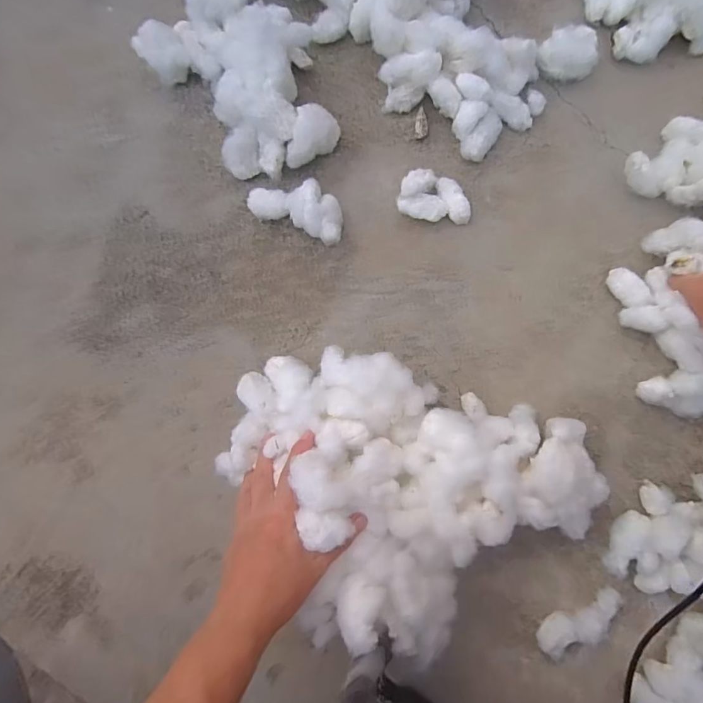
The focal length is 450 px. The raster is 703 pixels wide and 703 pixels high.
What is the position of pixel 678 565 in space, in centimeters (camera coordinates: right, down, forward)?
(33.1, 21.6, 43.2)

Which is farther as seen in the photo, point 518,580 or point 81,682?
point 81,682

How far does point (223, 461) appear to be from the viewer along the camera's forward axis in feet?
1.603

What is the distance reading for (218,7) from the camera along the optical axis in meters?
0.514

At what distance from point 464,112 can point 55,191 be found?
1.607ft

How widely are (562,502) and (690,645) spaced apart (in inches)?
9.05

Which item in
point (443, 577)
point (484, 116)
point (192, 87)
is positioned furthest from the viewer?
point (192, 87)

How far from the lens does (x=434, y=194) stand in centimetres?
49.1

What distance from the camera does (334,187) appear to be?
52.2 cm

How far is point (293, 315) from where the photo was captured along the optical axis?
0.518 m

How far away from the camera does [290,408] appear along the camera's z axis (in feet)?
1.482

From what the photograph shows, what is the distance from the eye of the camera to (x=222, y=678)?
30.5 centimetres

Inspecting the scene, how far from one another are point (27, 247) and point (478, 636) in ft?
2.212

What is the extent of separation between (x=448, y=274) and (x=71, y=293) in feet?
1.436

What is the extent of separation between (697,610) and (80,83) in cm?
94.4

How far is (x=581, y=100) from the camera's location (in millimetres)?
503

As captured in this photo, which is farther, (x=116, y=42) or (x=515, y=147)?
(x=116, y=42)

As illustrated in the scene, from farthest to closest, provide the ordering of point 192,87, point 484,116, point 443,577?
point 192,87
point 484,116
point 443,577

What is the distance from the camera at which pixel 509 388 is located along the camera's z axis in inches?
19.01

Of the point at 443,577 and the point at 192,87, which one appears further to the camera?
the point at 192,87

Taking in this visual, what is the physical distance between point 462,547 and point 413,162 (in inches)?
16.40

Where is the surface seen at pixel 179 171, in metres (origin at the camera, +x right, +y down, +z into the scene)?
(-0.204, -0.216, 0.545)

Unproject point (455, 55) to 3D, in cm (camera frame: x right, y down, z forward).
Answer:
(11.6, -32.9, 48.1)
